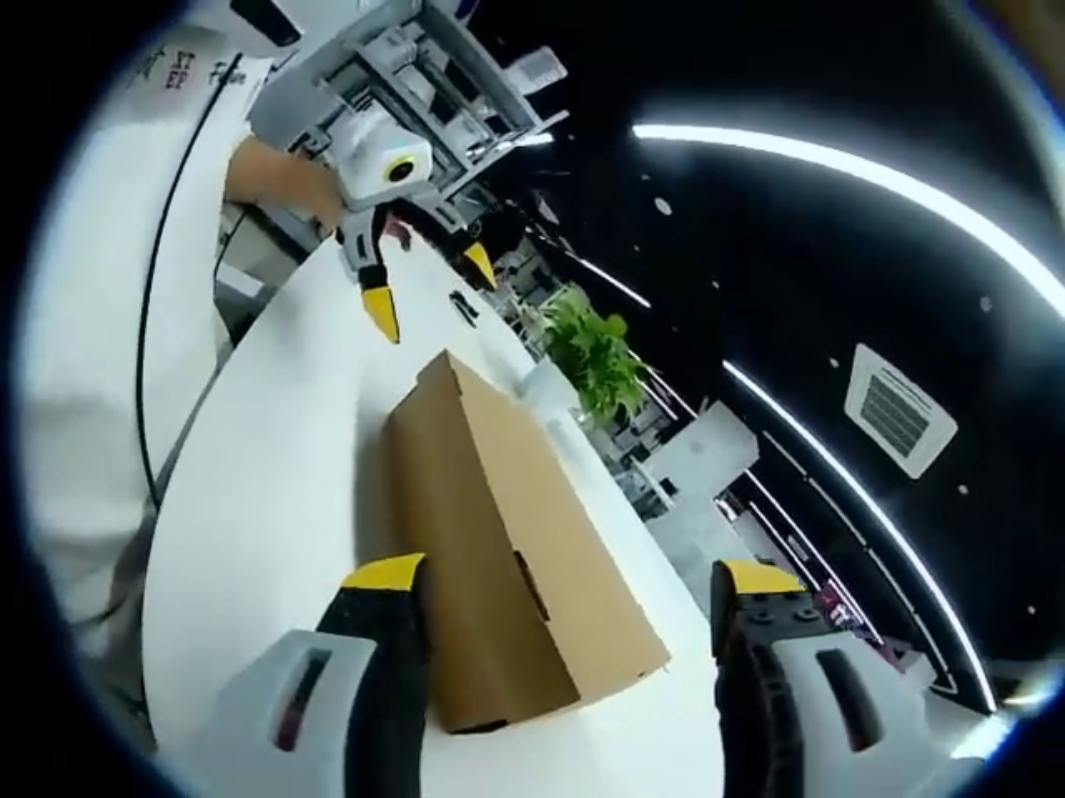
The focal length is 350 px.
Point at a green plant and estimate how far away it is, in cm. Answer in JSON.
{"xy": [586, 344], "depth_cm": 84.3}
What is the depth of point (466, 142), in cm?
181.5
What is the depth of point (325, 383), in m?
0.26
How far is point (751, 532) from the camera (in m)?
4.76
